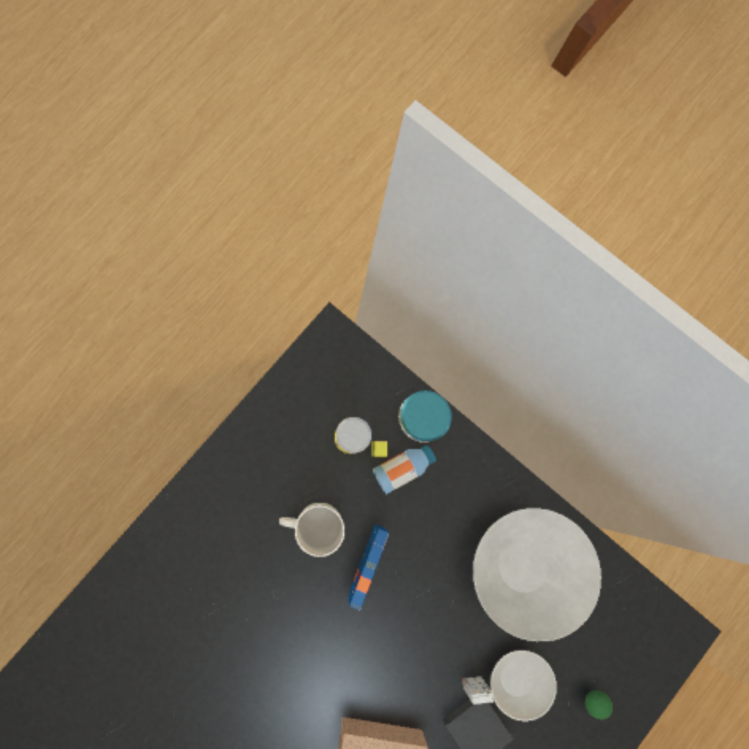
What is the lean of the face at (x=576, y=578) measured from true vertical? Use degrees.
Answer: About 44°
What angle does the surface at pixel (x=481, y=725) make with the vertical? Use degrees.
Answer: About 90°
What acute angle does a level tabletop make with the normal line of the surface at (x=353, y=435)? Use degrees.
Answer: About 90°
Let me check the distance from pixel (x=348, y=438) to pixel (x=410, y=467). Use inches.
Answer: About 5.6 in
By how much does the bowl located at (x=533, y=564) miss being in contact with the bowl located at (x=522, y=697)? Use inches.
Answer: About 1.5 in
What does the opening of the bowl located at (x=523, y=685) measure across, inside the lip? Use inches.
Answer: About 3.9 in
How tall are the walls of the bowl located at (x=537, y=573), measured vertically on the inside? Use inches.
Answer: About 2.4 in
